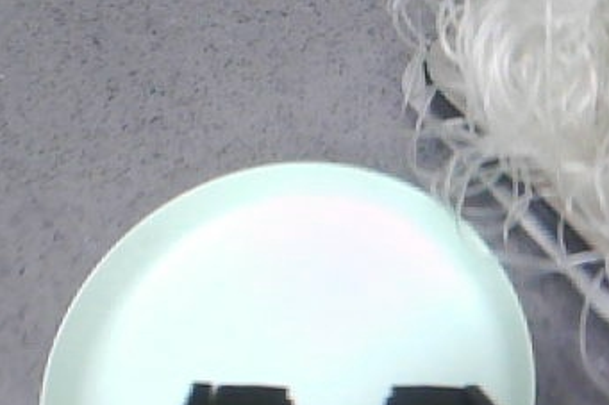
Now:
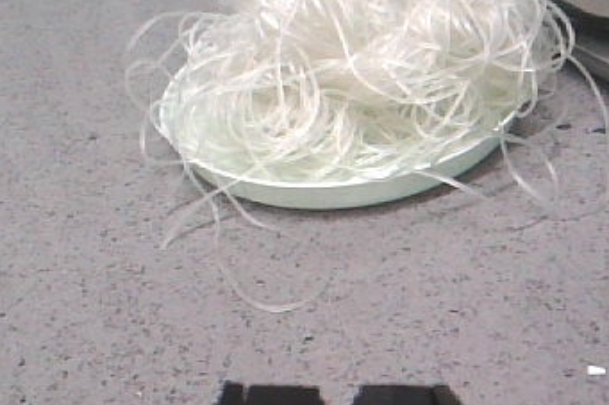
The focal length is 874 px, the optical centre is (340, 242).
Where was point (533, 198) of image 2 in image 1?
out of view
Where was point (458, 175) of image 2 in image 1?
out of view
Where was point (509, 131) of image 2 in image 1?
out of view
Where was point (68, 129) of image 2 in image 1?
out of view
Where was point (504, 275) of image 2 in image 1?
out of view
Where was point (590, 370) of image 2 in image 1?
out of view
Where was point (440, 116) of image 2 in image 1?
out of view
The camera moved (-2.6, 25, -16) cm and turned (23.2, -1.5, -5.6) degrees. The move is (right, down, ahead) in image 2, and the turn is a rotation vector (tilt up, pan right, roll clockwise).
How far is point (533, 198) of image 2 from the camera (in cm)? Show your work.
Same point in image 1: out of view, so can't triangulate
Depth ≈ 37.7 cm
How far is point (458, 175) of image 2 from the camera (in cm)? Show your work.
Same point in image 1: out of view, so can't triangulate
Depth ≈ 39.6 cm
